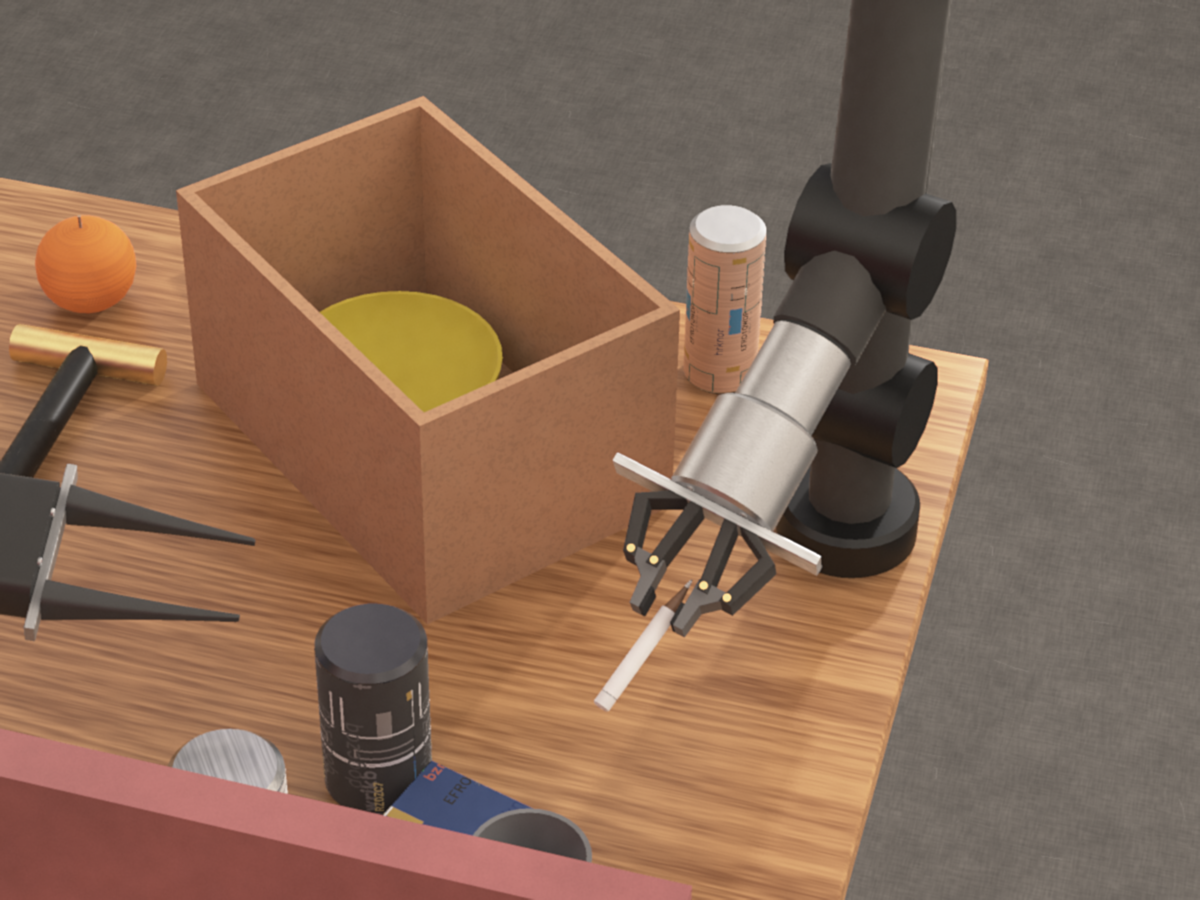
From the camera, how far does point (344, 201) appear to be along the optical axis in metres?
1.922

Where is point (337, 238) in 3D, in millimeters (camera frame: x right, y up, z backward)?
(-188, 151, -1938)

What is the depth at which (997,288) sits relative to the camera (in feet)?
11.779

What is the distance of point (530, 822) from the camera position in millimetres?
1540

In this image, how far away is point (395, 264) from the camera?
1.988 meters

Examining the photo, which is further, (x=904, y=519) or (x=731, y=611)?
(x=904, y=519)

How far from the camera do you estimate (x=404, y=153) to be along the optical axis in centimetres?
193.1

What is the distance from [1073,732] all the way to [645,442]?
1.324 metres

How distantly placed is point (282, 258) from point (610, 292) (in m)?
0.264

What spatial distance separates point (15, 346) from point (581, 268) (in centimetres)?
43.0

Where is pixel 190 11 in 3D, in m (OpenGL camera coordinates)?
(-0.616, 0.659, -4.077)

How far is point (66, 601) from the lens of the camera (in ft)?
4.919

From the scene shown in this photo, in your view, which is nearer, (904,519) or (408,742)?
(408,742)

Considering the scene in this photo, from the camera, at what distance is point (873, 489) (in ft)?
5.825

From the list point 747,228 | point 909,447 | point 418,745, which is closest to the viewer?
point 418,745

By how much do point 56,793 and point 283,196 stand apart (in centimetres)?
102.0

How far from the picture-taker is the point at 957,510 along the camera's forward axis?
325.9 centimetres
